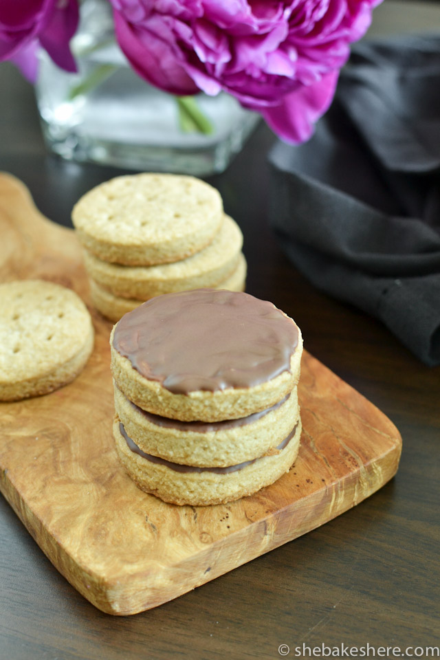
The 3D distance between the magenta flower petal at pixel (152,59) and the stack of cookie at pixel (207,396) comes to 17.3 centimeters.
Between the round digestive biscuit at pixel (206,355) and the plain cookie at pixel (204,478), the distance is 4.8 centimeters.
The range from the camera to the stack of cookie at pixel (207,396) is 39.0 centimeters.
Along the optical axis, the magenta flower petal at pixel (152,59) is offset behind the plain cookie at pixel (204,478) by 7.1 centimeters.
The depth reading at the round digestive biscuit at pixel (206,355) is 40.3 centimeters.
